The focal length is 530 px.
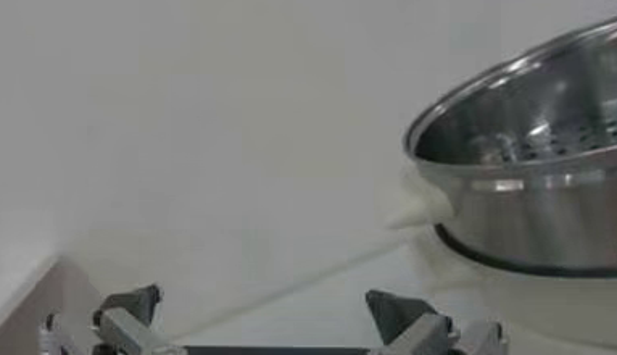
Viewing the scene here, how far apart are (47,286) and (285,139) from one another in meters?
0.41

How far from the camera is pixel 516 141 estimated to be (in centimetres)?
50.9

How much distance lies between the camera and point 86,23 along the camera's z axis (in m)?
0.66

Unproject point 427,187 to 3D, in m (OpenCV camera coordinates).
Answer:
(0.084, 0.007, 0.394)

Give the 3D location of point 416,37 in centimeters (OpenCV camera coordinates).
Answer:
(13.5, -17.8, 69.3)

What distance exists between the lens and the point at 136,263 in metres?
0.75

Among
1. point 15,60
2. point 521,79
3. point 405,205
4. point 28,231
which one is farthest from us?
point 28,231

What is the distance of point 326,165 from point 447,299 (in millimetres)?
229

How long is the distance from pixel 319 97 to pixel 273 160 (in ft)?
0.35

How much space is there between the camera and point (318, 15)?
0.68 meters

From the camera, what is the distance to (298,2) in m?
0.67

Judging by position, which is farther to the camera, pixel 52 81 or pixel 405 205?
pixel 52 81

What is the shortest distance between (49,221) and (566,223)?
2.169 feet

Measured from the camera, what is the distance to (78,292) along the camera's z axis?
75.6 cm

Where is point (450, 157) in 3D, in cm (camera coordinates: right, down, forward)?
(12.4, -1.8, 49.0)

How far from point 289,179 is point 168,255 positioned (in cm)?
20.8

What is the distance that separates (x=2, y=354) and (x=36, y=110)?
367mm

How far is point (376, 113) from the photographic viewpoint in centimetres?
71.8

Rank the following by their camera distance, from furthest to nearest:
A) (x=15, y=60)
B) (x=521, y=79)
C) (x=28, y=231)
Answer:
(x=28, y=231), (x=15, y=60), (x=521, y=79)

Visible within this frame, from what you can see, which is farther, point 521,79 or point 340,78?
point 340,78

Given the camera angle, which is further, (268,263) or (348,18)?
(268,263)

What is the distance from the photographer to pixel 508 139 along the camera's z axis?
1.676 ft

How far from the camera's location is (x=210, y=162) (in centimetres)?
72.0
